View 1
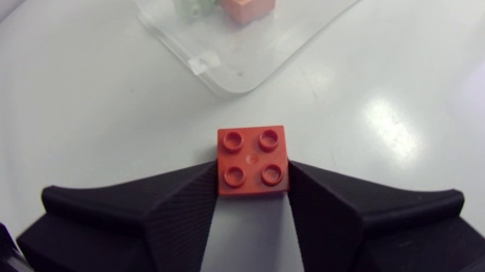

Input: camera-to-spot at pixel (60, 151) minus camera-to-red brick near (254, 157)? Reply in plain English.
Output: The spot at pixel (60, 151) is more remote from the camera than the red brick near (254, 157) by 0.030 m.
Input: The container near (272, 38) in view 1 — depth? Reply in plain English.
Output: Looking through the camera, the container near (272, 38) in view 1 is about 0.153 m away.
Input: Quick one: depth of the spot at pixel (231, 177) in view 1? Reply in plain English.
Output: The spot at pixel (231, 177) in view 1 appears at a camera distance of 0.099 m.
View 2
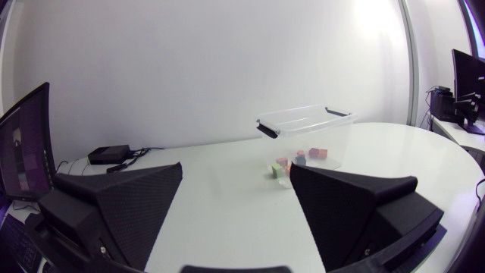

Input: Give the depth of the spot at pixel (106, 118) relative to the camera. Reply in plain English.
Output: The spot at pixel (106, 118) lies at roughly 0.766 m from the camera.
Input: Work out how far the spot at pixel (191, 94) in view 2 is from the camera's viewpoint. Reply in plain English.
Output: The scene depth at the spot at pixel (191, 94) in view 2 is 0.766 m.
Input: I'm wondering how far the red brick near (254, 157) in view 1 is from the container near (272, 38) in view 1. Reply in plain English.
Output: From the container near (272, 38) in view 1 to the red brick near (254, 157) in view 1 it is 0.095 m.
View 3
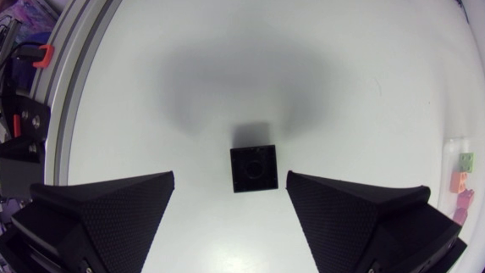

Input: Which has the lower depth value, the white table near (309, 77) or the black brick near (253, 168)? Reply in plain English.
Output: Of the white table near (309, 77) and the black brick near (253, 168), the shallower in depth is the black brick.
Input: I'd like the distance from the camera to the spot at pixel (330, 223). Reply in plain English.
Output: By my estimate, the spot at pixel (330, 223) is 0.065 m from the camera.
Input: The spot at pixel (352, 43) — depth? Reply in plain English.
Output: The depth of the spot at pixel (352, 43) is 0.160 m.
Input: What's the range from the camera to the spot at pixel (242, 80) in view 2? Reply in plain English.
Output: Measured from the camera, the spot at pixel (242, 80) in view 2 is 0.761 m away.
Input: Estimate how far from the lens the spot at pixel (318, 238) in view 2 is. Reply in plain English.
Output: Measured from the camera, the spot at pixel (318, 238) in view 2 is 0.064 m away.
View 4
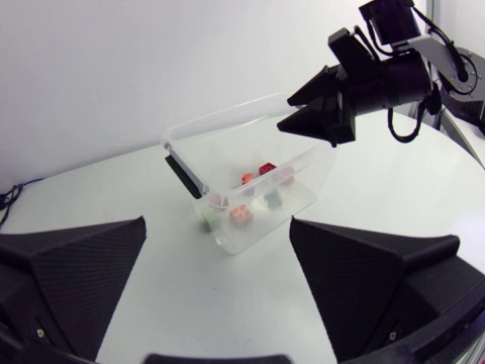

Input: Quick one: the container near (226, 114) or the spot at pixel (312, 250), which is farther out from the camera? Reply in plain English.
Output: Comparing the container near (226, 114) and the spot at pixel (312, 250), the more distant object is the container near (226, 114).
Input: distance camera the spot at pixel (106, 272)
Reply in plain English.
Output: The spot at pixel (106, 272) appears at a camera distance of 0.065 m.
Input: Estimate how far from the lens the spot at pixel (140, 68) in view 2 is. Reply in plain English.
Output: The distance between the lens and the spot at pixel (140, 68) in view 2 is 0.713 m.
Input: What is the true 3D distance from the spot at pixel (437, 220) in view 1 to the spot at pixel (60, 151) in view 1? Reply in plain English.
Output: The spot at pixel (437, 220) in view 1 and the spot at pixel (60, 151) in view 1 sit about 0.197 m from each other.
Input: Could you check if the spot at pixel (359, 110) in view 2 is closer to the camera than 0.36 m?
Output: no
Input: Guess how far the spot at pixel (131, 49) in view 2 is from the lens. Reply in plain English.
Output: Along the camera's viewing axis, the spot at pixel (131, 49) in view 2 is 0.682 m out.
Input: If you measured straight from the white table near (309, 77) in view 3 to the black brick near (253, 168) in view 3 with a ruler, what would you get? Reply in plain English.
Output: Going straight from the white table near (309, 77) in view 3 to the black brick near (253, 168) in view 3 covers 0.093 m.
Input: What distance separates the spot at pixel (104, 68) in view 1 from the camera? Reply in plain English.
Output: From where the picture was taken, the spot at pixel (104, 68) in view 1 is about 0.154 m away.
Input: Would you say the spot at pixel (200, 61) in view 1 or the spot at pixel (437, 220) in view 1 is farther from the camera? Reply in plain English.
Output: From the camera's viewpoint, the farther of the spot at pixel (200, 61) in view 1 and the spot at pixel (437, 220) in view 1 is the spot at pixel (200, 61) in view 1.
